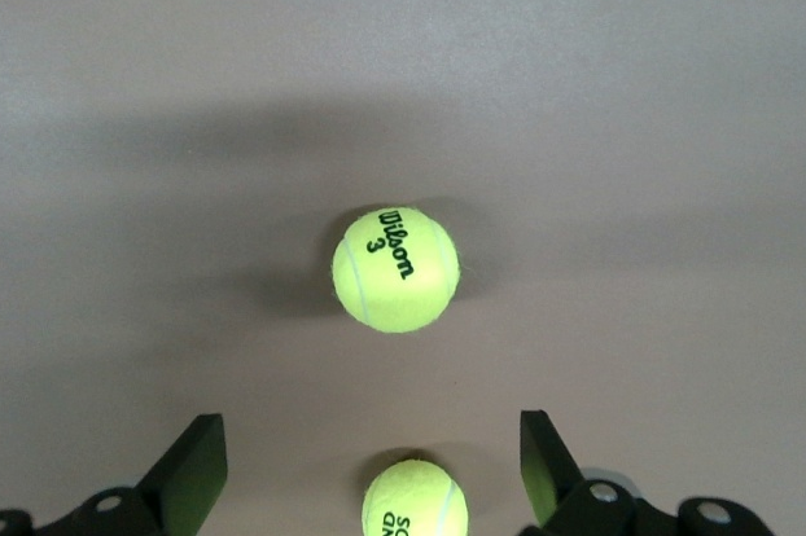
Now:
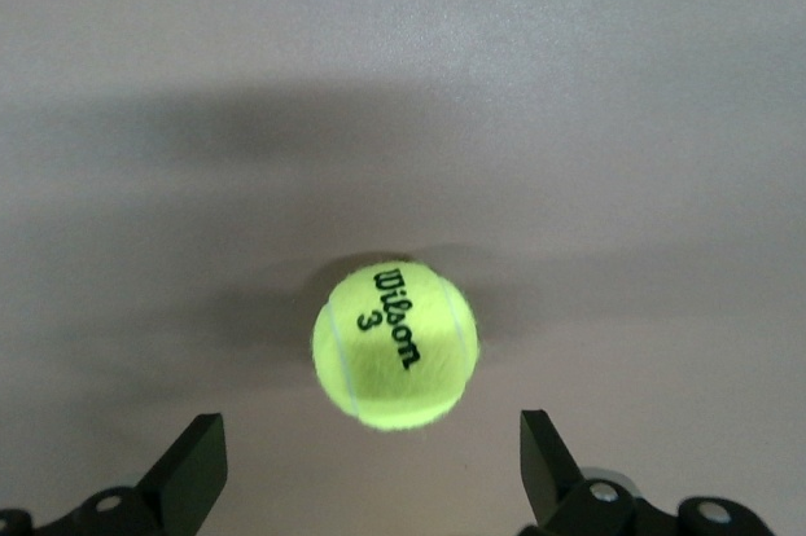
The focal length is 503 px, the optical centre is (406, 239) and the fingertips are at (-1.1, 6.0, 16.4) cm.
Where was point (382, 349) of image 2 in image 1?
[386, 265]
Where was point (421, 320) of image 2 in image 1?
[414, 244]
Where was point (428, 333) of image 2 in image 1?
[419, 253]
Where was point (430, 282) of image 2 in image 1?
[421, 220]
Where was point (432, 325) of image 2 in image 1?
[422, 248]
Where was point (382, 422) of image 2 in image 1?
[386, 325]
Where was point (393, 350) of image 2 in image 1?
[393, 265]
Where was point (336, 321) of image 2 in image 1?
[350, 248]
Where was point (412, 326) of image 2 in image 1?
[407, 248]
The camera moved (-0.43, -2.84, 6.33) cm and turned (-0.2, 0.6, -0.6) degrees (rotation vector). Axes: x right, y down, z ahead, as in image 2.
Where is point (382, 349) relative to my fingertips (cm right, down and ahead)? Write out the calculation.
Match in image 1: (386, 265)
Lens distortion: small
Without the rotation = (386, 265) rotated by (0.2, -0.6, 0.6) degrees = (380, 263)
Disparity in y = 263 - 349 = -86 px
Pixels from centre = 263 - 239 = 24 px
Depth = (focal length * move down - pixels from centre * move ahead) / disparity = (503 * (-2.84) - 24 * 6.33) / (-86) = (-1428.52 - 151.92) / (-86) = -1580.44 / (-86) = 18.4 cm
Right of the camera = (x - centre x) * depth / focal length = (382 - 406) * 18.4 / 503 = -0.9 cm
Down from the camera = (y - centre y) * depth / focal length = (349 - 239) * 18.4 / 503 = 4.0 cm
Offset = (right, down, depth) - fingertips = (-0.9, 4.0, 18.4) - (-1.1, 6.0, 16.4) = (0.2, -2.0, 2.0) cm
If I closed now, would that point be between the fingertips? no
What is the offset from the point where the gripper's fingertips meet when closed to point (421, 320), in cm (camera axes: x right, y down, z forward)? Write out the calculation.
Match in image 1: (414, 244)
Lens distortion: small
Without the rotation = (414, 244) rotated by (0.2, -0.6, 0.6) degrees = (409, 242)
Disparity in y = 242 - 320 = -78 px
Pixels from centre = 242 - 239 = 3 px
Depth = (focal length * move down - pixels from centre * move ahead) / disparity = (503 * (-2.84) - 3 * 6.33) / (-78) = (-1428.52 - 18.99) / (-78) = -1447.51 / (-78) = 18.6 cm
Right of the camera = (x - centre x) * depth / focal length = (421 - 406) * 18.6 / 503 = 0.6 cm
Down from the camera = (y - centre y) * depth / focal length = (320 - 239) * 18.6 / 503 = 3.0 cm
Offset = (right, down, depth) - fingertips = (0.6, 3.0, 18.6) - (-1.1, 6.0, 16.4) = (1.7, -3.0, 2.2) cm
If I closed now, would that point be between the fingertips? no
